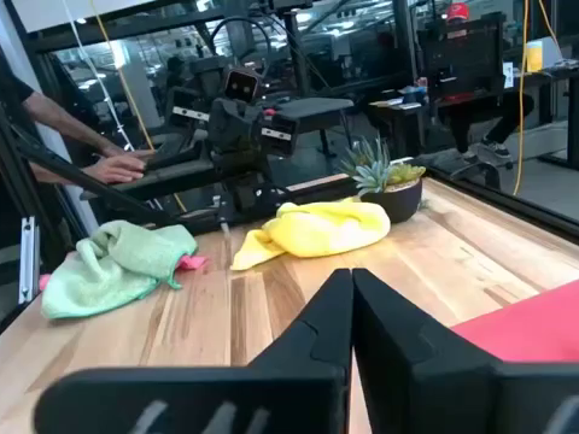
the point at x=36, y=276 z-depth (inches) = 26
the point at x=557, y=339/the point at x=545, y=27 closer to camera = point at x=557, y=339
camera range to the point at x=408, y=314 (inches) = 3
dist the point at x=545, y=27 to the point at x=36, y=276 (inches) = 145
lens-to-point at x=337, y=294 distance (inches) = 3
